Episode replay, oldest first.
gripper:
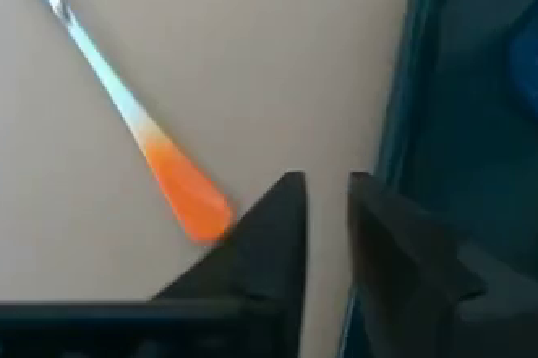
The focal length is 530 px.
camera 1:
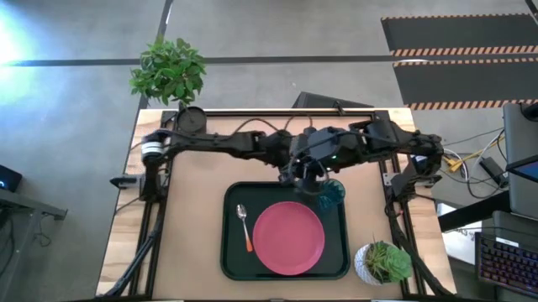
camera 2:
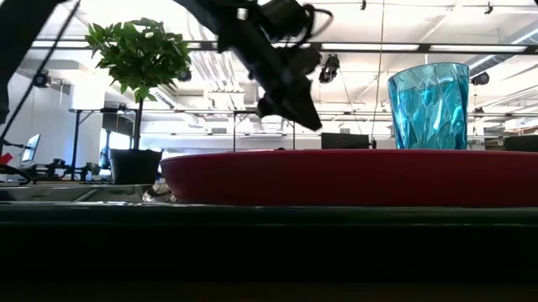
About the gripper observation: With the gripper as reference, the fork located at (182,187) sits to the left.
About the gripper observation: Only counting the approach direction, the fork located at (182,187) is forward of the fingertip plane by 10.2 cm.
